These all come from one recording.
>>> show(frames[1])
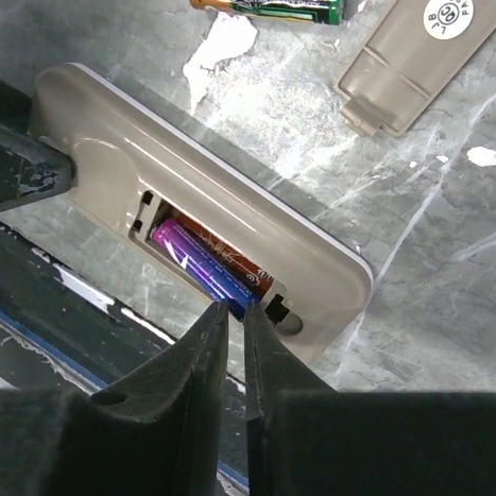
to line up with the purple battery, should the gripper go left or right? Left
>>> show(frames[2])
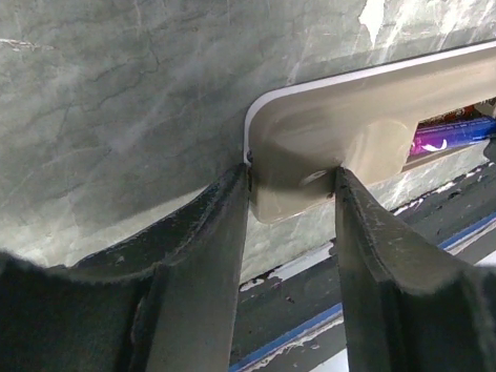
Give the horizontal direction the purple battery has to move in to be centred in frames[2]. Left
